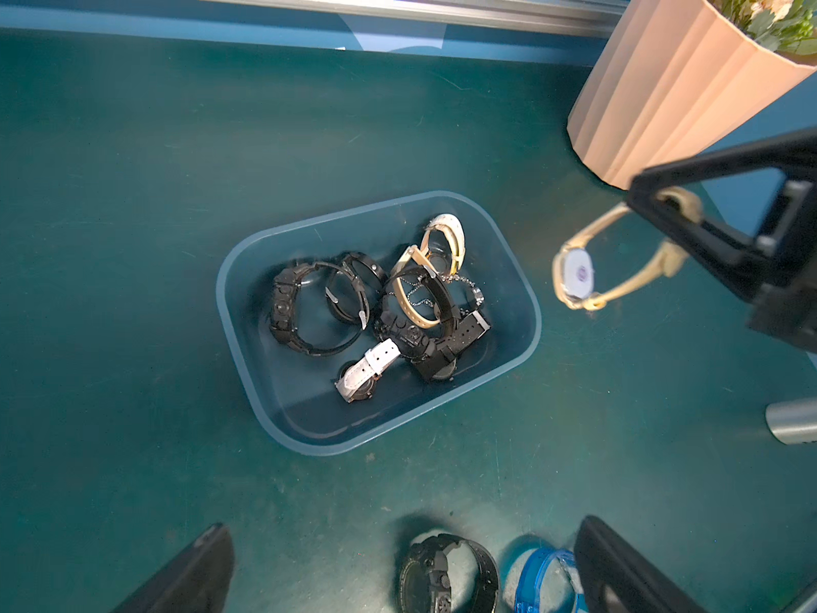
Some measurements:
Is the gripper positioned left of the blue-grey storage box at <302, 411>?
Nope

From the viewpoint of the camera, is the blue-grey storage box at <302, 411> to the right or left of the black-strapped watch at <425, 580>?
left

Picture-wise, does getting the blue-grey storage box at <302, 411> to the black-strapped watch at <425, 580> require moving it down or up?
down

